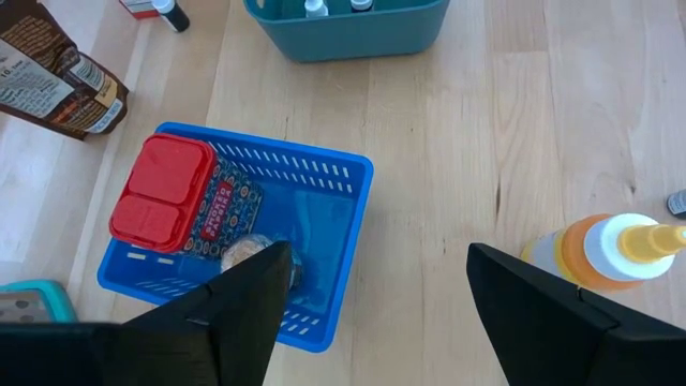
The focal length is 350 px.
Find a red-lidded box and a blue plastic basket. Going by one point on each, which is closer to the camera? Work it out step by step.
Red-lidded box: pixel (155, 209), depth ≈ 18.9 cm
Blue plastic basket: pixel (313, 180), depth ≈ 25.0 cm
Comparison: 18.9 < 25.0
Closer: red-lidded box
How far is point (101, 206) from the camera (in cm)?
29.3
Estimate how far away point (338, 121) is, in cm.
28.2
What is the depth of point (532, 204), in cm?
24.2
